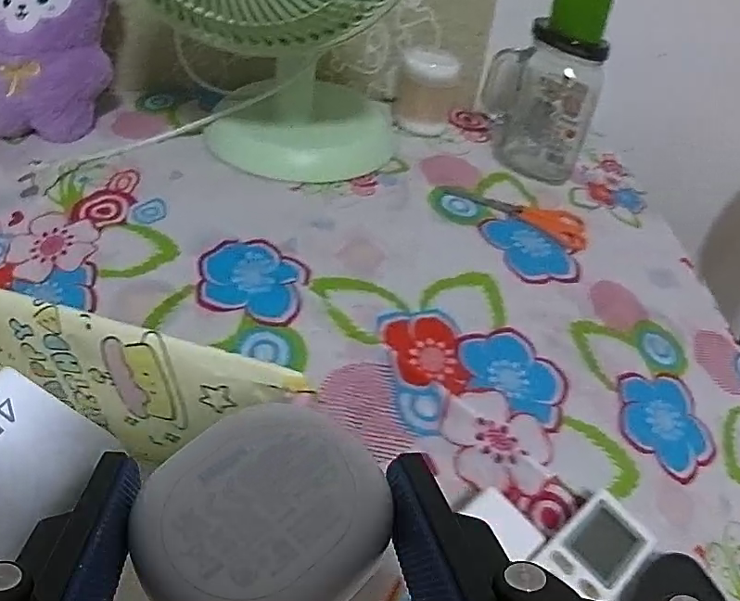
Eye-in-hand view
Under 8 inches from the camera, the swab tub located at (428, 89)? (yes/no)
No.
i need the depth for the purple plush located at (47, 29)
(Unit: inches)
15.5 inches.
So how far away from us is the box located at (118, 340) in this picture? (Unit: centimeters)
19.1 centimeters.
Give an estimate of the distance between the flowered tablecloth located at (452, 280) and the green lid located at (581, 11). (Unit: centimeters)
25.7 centimeters.
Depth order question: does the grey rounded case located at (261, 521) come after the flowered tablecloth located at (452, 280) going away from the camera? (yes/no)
No.
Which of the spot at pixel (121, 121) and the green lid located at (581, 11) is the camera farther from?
The spot at pixel (121, 121).
